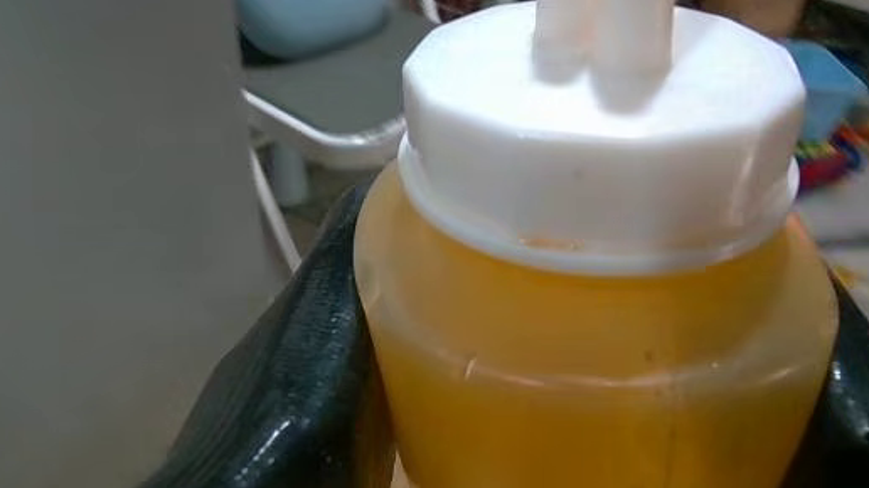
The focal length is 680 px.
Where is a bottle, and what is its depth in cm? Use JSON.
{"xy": [597, 293], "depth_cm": 5.7}
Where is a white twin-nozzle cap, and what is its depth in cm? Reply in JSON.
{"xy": [588, 147], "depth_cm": 5.4}
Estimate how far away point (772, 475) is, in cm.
6.1
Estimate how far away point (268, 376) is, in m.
0.057
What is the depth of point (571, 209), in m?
0.055
